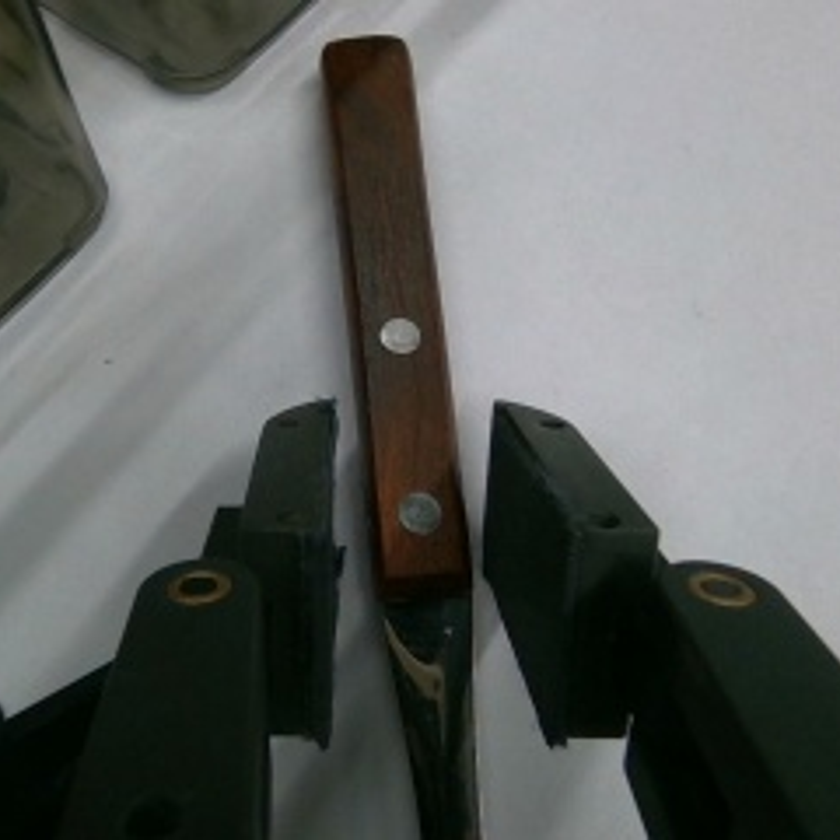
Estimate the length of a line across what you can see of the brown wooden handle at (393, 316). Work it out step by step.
Actual size ≈ 1.3 cm
Endpoints: (352, 321), (439, 312)
Size in pixels = √((439 − 352)² + (321 − 312)²) = 87 px
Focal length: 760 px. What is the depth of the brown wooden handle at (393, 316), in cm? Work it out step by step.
Distance from the camera = focal length × actual size / size in pixels = 760 × 1.3 / 87 = 11.4 cm
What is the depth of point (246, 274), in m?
0.13
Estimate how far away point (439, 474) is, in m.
0.10
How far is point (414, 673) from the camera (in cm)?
10.0
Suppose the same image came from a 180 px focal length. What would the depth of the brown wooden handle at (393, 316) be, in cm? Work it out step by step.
Distance from the camera = focal length × actual size / size in pixels = 180 × 1.3 / 87 = 2.7 cm
